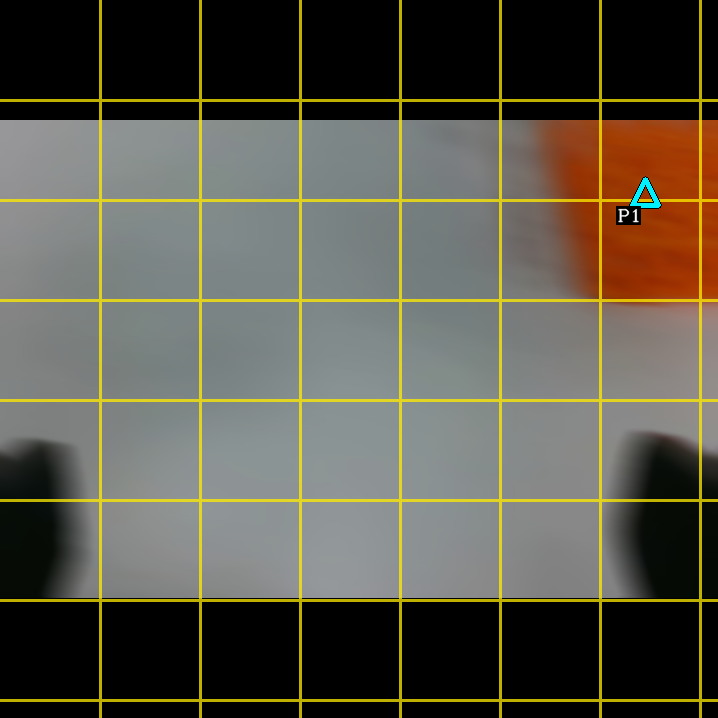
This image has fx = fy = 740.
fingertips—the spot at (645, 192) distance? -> 39.4 centimeters from the fingertips.
